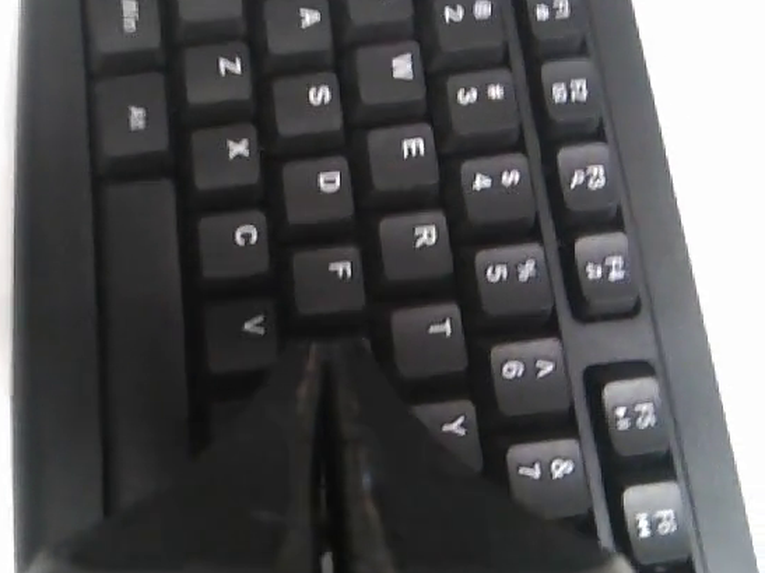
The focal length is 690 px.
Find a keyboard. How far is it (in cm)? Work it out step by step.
Location: (378, 134)
Edges: (17, 261), (687, 261)
Span in pixels = 687 − 17 = 670 px
Actual span ≈ 14.5 cm
Depth = focal length × actual span ÷ span in pixels = 690 × 14.5 ÷ 670 = 14.9 cm
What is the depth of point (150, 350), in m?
0.144
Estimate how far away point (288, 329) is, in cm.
14.5
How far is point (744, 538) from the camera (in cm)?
13.7
